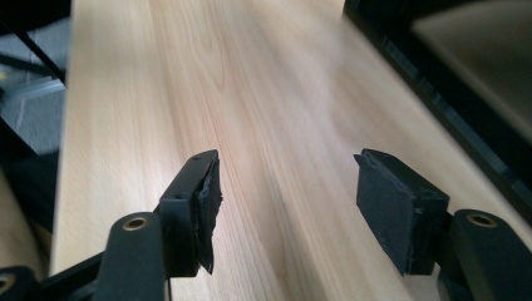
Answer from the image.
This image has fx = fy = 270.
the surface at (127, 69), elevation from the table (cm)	0
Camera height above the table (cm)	15
